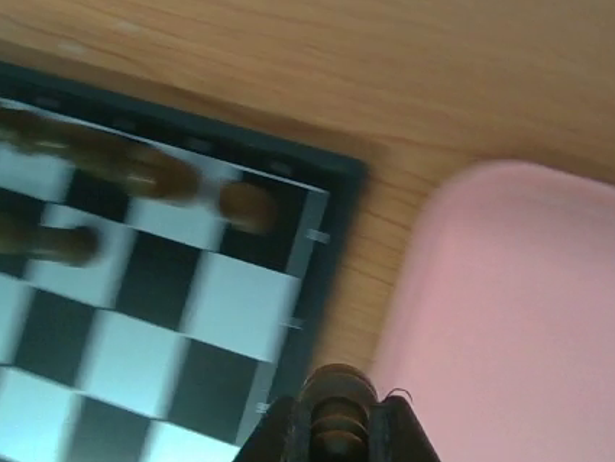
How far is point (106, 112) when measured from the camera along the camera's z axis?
217 millimetres

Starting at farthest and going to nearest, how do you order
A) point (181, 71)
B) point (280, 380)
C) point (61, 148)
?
point (181, 71) > point (280, 380) > point (61, 148)

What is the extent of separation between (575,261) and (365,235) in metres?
0.08

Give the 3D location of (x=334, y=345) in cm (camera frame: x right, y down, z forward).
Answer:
(1.1, 4.3, 21.4)

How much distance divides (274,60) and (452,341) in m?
0.13

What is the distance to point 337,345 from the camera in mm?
214

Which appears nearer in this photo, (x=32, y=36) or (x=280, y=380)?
(x=280, y=380)

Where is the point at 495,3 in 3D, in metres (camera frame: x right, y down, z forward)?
(0.073, -0.088, 0.214)

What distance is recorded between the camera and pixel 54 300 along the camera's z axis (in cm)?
21.5

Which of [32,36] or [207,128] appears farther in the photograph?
[32,36]

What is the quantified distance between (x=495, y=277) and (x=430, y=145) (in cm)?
5.5

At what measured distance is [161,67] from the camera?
233mm

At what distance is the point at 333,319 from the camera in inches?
8.47

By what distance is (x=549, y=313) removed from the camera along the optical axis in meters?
0.20

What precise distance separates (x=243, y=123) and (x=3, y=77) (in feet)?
0.31

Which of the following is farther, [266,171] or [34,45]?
[34,45]

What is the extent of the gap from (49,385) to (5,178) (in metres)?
0.08

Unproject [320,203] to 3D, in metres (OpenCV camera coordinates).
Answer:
(0.005, -0.010, 0.203)

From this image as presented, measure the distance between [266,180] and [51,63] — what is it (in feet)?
0.37

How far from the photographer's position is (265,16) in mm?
228

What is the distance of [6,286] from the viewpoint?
218 millimetres

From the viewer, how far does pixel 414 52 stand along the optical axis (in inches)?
8.58

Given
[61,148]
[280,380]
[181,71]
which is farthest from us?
[181,71]
